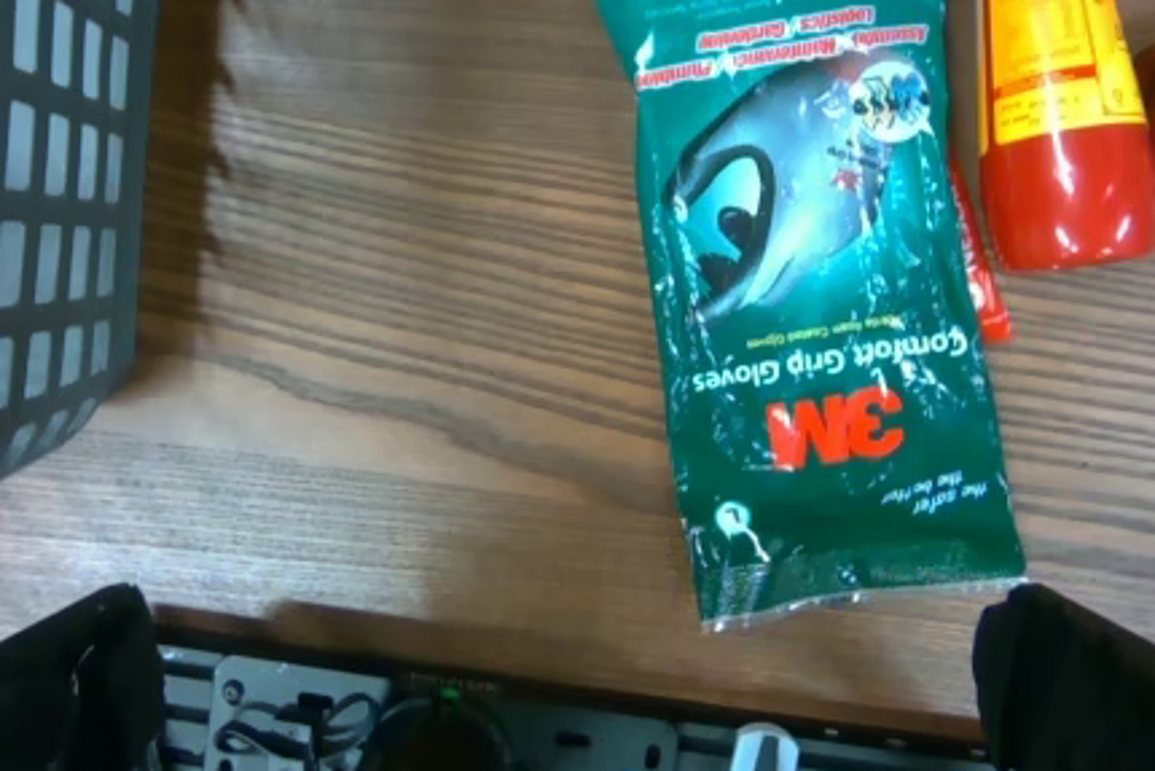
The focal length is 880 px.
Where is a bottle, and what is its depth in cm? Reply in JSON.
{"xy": [1067, 149], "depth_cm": 32.1}
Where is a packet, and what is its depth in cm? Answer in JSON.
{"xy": [774, 12], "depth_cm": 33.9}
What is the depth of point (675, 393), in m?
0.373
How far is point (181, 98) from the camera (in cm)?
38.0
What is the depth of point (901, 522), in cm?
36.8
